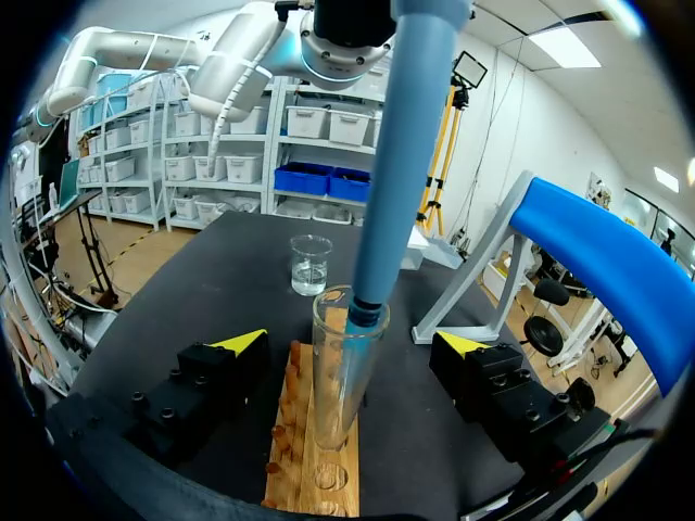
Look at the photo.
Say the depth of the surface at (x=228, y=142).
approximately 73.3 in
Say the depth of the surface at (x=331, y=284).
approximately 16.0 in
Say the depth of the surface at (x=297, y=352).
approximately 7.8 in
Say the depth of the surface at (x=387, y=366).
approximately 10.6 in
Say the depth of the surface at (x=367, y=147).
approximately 60.2 in
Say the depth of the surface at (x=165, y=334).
approximately 8.8 in
